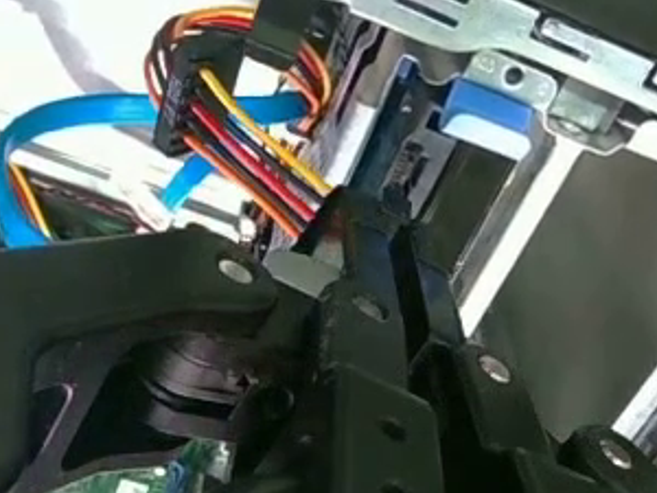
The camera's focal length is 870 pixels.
I'd like the distance from the camera to pixel x=241, y=268.

Roughly 4.6 inches.

From this vantage point, how far off is pixel x=452, y=242?

Roughly 7.3 inches.

Estimate how far from the lens pixel x=270, y=90 is.

Roughly 8.8 inches.

Distance of pixel x=382, y=323 from camera < 2 inches? (Y/N)

N.

Pixel x=498, y=404 and pixel x=452, y=242: distance?

Roughly 2.8 inches.

Pixel x=498, y=404 is how far from the camera?

Roughly 4.6 inches.

Could you tell me how far apart pixel x=241, y=268 and pixel x=596, y=134 really are?

Roughly 3.4 inches.

